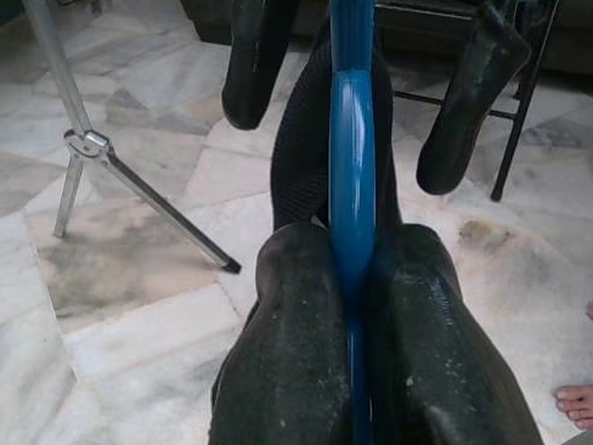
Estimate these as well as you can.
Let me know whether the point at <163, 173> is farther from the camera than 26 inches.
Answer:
yes
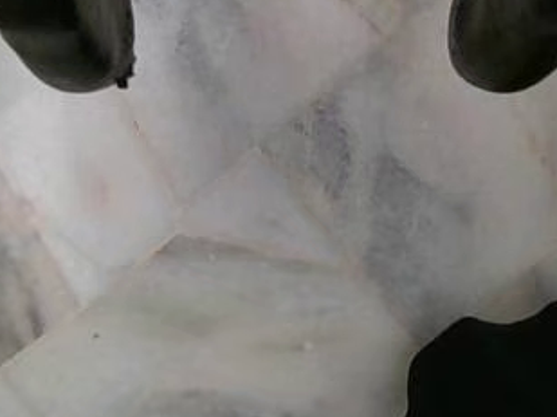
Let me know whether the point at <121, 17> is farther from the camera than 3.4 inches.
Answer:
yes
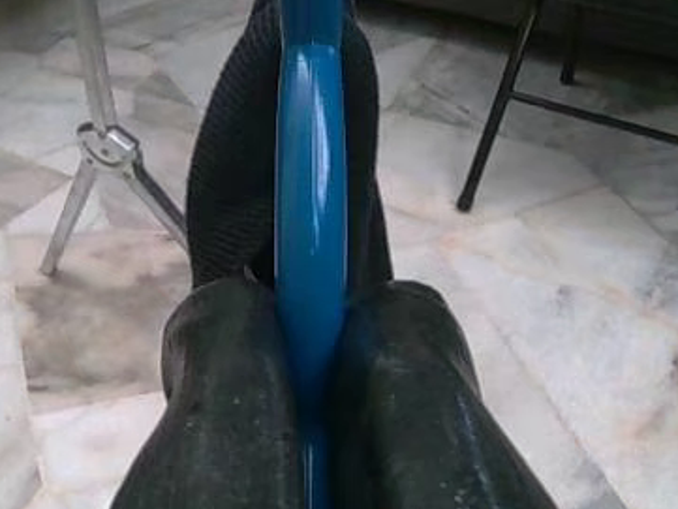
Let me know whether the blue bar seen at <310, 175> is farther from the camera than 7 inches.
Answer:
no
